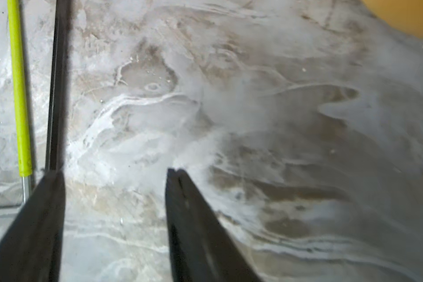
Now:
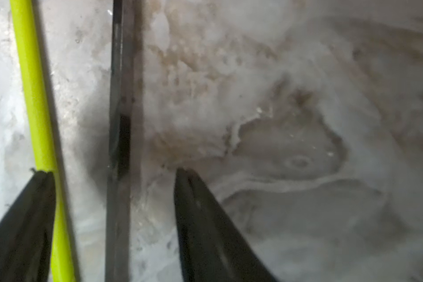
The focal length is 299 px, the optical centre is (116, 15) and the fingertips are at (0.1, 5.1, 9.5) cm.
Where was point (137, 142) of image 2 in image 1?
[68, 80]
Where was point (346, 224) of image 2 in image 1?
[179, 122]
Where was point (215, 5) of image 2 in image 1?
[108, 4]
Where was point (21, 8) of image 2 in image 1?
[13, 11]
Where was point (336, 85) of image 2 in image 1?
[169, 42]
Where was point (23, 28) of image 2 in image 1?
[13, 19]
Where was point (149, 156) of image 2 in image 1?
[74, 88]
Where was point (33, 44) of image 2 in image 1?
[17, 28]
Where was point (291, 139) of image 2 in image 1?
[148, 74]
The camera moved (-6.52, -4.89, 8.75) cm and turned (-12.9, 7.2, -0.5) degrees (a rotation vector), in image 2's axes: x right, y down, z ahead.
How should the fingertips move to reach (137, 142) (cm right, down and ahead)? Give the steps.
Match in image 1: (68, 80)
Lens distortion: small
With the camera's turn undone = (68, 80) rotated by (12.9, -7.2, 0.5) degrees = (30, 12)
Parallax in y = 12 - 142 = -130 px
Pixels from centre = 12 - 15 = -3 px
Depth = (focal length × move down - pixels from centre × move ahead) / parallax = (299 × (-4.89) - (-3) × 8.75) / (-130) = (-1462.11 - (-26.25)) / (-130) = -1435.86 / (-130) = 11.0 cm
Right of the camera ≈ 0.8 cm
Down from the camera ≈ 4.4 cm
Offset = (right, down, depth) - fingertips = (0.8, 4.4, 11.0) - (0.1, 5.1, 9.5) = (0.7, -0.7, 1.5) cm
Would closing now pinch that exact spot? no
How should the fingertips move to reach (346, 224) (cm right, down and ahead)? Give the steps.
Match in image 1: (179, 122)
Lens distortion: small
With the camera's turn undone = (179, 122) rotated by (12.9, -7.2, 0.5) degrees = (138, 50)
Parallax in x = 138 - 346 = -208 px
Pixels from centre = 138 - 116 = 22 px
Depth = (focal length × move right - pixels from centre × move ahead) / parallax = (299 × (-6.52) - 22 × 8.75) / (-208) = (-1949.48 - 192.5) / (-208) = -2141.98 / (-208) = 10.3 cm
Right of the camera ≈ 8.0 cm
Down from the camera ≈ 6.7 cm
Offset = (right, down, depth) - fingertips = (8.0, 6.7, 10.3) - (0.1, 5.1, 9.5) = (7.9, 1.6, 0.8) cm
Would closing now pinch that exact spot? no
